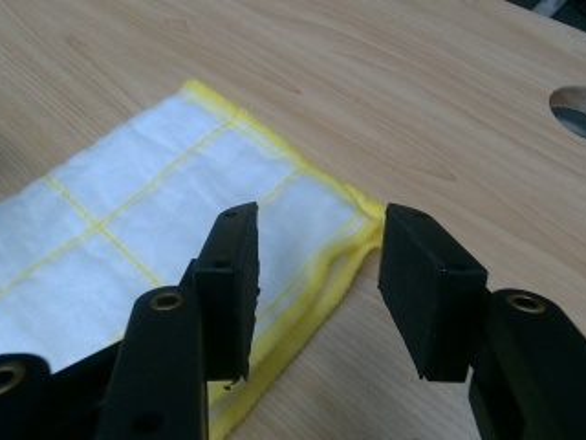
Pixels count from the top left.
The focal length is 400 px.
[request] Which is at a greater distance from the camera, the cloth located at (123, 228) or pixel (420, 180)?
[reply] pixel (420, 180)
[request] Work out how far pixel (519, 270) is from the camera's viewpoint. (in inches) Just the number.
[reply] 7
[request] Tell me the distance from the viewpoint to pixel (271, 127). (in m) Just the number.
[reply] 0.22
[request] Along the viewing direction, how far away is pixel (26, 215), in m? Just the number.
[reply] 0.17
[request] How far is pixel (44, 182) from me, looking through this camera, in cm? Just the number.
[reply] 18
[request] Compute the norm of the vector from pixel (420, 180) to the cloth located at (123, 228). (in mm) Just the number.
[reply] 143
